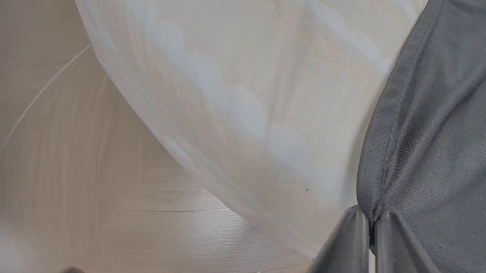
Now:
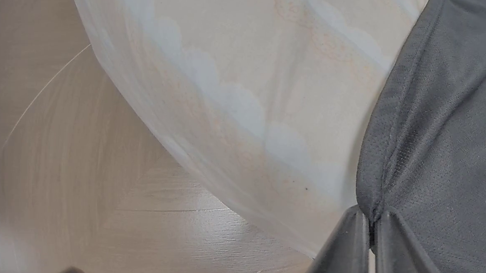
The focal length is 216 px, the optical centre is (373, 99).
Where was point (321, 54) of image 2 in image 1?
[321, 57]
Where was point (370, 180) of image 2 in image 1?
[369, 181]
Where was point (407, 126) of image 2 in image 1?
[406, 128]
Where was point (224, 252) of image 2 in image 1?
[225, 252]
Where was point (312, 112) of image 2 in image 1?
[312, 114]
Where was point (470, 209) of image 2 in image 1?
[468, 209]
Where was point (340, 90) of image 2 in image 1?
[340, 92]
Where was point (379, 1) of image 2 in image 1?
[378, 4]
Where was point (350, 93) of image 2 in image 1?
[350, 95]
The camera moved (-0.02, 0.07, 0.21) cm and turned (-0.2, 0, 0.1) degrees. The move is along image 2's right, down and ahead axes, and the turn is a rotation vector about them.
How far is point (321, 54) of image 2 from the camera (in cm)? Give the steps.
Same point in image 1: (321, 57)
Lens distortion: small
With the camera's turn undone = (321, 57) rotated by (0.2, 0, -0.1) degrees = (321, 56)
Parallax in y = 56 − 54 = 2 px, too small to triangulate
Estimated depth ≈ 11.3 cm
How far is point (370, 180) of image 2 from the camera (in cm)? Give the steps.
Same point in image 1: (369, 181)
Lens distortion: small
With the camera's turn undone = (369, 181) rotated by (0.2, 0, -0.1) degrees = (369, 180)
Parallax in x = 369 − 370 = -1 px, too small to triangulate
Estimated depth ≈ 9.1 cm
